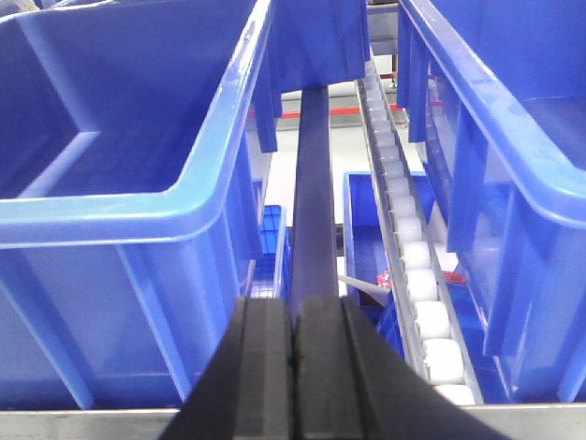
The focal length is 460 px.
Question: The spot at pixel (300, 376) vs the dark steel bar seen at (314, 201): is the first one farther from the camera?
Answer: no

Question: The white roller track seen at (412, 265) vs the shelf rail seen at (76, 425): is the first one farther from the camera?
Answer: yes

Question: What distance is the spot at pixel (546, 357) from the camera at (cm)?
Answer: 25.5 centimetres

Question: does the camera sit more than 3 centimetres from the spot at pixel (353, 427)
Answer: yes

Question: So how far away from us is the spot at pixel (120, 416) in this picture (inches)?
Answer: 11.1 inches

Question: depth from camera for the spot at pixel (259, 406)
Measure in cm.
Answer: 7.6 centimetres

